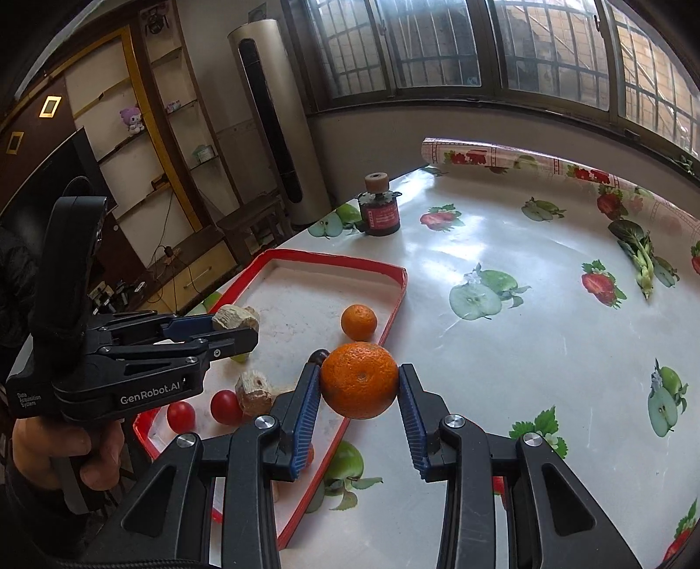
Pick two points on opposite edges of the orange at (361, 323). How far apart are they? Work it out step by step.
Actual span ~ 3.4 cm
Edges: (342, 314), (374, 330)
Span in pixels = sqrt((374 - 342)**2 + (330 - 314)**2) = 36 px
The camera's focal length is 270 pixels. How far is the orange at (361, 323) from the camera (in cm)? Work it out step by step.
Depth = focal length * actual span / span in pixels = 270 * 3.4 / 36 = 25.5 cm
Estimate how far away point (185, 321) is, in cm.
17.7
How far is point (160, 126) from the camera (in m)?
1.158
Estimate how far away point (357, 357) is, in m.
0.115
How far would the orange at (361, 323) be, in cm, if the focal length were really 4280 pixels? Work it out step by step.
Depth = focal length * actual span / span in pixels = 4280 * 3.4 / 36 = 404.2 cm
